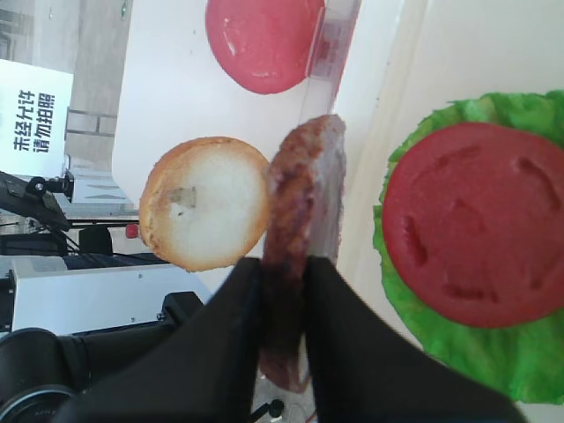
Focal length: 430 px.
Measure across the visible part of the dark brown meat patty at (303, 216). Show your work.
True size ≈ 7.9 cm
Opposite edges: (289, 390), (311, 119)
Apparent size = √((311 - 289)² + (390 - 119)²) = 272 px
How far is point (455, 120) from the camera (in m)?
0.18
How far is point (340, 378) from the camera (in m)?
0.07
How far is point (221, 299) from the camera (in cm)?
9.3
